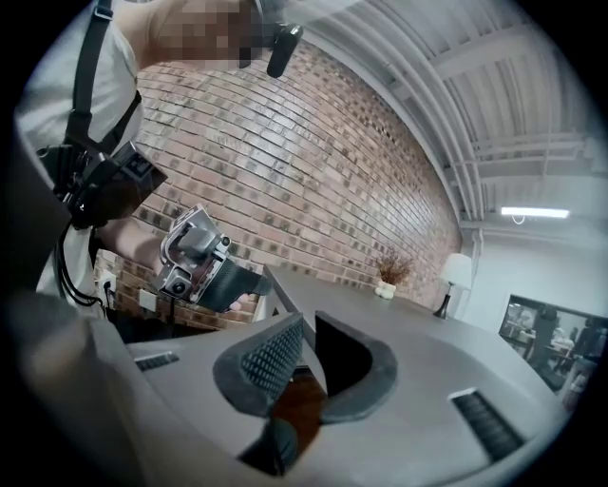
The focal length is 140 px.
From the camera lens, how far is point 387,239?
979 millimetres

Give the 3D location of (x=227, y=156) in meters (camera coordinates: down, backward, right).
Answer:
(-0.369, -0.525, -0.330)

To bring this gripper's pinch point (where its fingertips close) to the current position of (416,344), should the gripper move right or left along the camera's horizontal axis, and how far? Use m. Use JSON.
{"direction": "right", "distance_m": 0.229}

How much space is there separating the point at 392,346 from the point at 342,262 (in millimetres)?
648

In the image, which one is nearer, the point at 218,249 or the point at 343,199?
the point at 218,249

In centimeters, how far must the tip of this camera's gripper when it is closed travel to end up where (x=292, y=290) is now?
23.5

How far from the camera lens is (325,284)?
21.11 inches

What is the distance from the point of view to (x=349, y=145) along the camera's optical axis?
0.763m

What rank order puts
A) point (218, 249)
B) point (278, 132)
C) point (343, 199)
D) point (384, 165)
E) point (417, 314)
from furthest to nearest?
1. point (384, 165)
2. point (343, 199)
3. point (278, 132)
4. point (417, 314)
5. point (218, 249)

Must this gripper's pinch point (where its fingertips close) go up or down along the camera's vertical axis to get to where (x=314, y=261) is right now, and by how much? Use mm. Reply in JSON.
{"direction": "down", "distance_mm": 47}

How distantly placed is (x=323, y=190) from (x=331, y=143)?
0.295 m

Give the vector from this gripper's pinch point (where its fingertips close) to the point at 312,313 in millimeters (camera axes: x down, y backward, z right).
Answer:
(75, -135, 21)

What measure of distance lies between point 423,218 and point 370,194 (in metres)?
0.869

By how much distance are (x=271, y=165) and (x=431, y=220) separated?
179.1 cm

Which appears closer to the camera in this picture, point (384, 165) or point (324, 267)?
point (324, 267)

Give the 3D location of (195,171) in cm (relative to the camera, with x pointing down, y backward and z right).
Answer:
(-29.3, -48.0, -45.3)

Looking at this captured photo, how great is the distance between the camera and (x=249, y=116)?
20.87 inches

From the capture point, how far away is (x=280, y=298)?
1.006 ft

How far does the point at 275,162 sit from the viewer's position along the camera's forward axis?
2.007 ft

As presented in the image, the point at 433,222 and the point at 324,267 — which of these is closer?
the point at 324,267

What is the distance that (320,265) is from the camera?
2.515 feet

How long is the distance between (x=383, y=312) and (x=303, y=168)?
693mm

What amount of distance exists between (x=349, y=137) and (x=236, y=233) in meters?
0.856

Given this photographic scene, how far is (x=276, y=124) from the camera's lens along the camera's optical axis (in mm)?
586

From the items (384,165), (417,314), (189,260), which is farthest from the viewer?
(384,165)

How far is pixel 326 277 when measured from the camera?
79.1 cm

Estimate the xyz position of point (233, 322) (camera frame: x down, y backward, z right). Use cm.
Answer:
(38.9, -59.9, -34.1)
